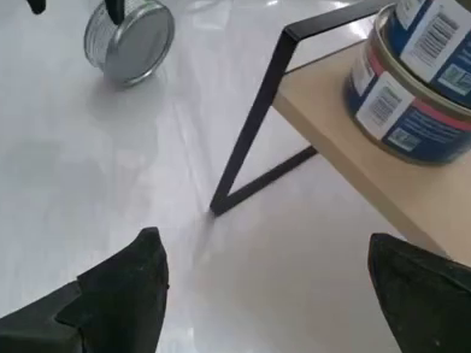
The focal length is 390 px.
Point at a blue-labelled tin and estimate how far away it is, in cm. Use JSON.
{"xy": [422, 128], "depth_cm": 19.0}
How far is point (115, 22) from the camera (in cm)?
28.8
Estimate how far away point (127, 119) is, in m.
0.377
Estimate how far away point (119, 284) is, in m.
0.073
